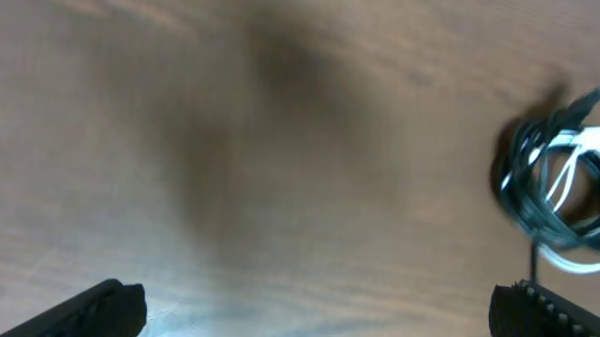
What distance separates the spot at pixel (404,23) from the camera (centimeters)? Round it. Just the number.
31
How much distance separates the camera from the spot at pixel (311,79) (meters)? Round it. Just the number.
0.29
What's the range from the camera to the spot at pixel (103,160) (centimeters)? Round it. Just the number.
25
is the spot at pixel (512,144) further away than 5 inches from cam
yes
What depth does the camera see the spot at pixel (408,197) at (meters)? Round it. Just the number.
0.29
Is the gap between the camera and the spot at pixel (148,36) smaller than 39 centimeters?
yes
